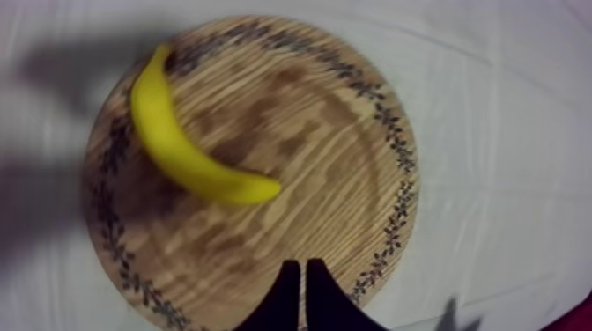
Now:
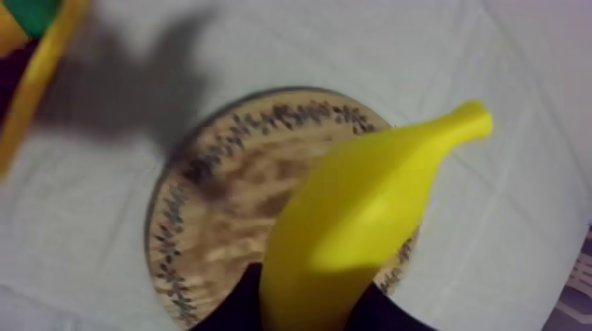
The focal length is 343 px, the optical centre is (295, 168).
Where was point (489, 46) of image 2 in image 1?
out of view
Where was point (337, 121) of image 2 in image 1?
[240, 43]
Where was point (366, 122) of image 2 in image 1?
[279, 32]
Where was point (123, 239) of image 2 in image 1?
[66, 259]
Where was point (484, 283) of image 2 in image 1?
[528, 184]
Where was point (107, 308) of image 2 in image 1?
out of view
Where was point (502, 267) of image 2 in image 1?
[543, 158]
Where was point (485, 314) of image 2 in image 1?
[545, 220]
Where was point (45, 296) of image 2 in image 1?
out of view
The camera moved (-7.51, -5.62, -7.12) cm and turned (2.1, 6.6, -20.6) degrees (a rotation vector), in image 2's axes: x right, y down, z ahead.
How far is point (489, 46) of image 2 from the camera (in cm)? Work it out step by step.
Same point in image 1: out of view, so can't triangulate
Estimated depth ≈ 38.3 cm
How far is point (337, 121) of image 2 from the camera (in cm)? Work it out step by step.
Same point in image 1: (240, 43)
Lens distortion: too large to triangulate
Estimated depth ≈ 31.9 cm
